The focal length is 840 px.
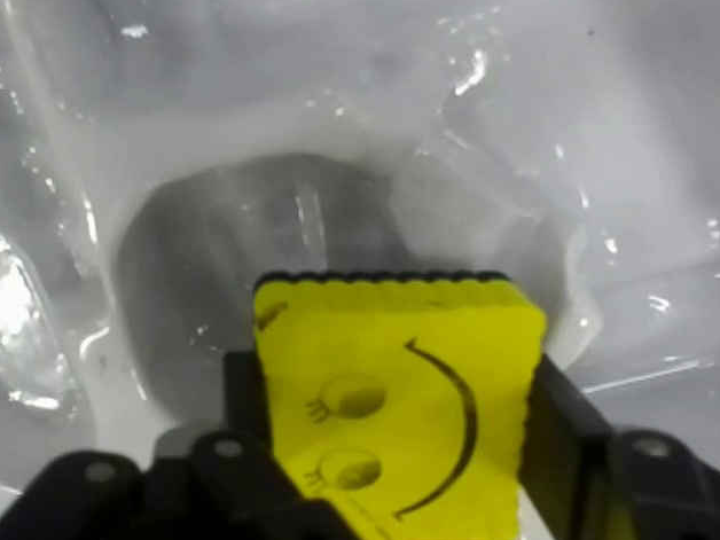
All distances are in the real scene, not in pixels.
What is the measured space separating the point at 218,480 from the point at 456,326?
0.184 feet

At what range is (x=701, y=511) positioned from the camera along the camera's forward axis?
0.108m

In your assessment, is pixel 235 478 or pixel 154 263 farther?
pixel 154 263

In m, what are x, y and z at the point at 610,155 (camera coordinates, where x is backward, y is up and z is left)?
(-0.190, 0.024, -0.052)

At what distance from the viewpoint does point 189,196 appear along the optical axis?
0.550ft

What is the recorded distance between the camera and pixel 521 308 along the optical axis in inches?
6.01

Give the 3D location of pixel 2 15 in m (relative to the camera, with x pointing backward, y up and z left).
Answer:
(-0.145, 0.046, 0.064)

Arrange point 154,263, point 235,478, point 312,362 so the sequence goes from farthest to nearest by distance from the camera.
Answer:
point 154,263 > point 312,362 > point 235,478

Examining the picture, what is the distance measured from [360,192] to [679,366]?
0.308ft

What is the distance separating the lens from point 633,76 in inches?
7.18

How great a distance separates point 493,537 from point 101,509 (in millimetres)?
88

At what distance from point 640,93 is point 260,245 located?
0.275ft

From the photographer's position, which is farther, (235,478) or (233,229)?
(233,229)

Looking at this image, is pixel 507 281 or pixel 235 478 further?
pixel 507 281

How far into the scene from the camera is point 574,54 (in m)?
0.181

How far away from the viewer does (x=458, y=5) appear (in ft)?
0.570

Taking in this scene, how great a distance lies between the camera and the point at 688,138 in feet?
0.603

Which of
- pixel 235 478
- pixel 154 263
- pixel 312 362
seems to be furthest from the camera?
pixel 154 263

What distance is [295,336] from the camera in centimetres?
14.9

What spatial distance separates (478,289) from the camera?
0.520 feet

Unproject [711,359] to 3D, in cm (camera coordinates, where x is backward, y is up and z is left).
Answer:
(-21.1, -2.1, -8.1)

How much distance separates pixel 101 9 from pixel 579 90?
9.8 centimetres

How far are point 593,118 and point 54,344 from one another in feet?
0.403
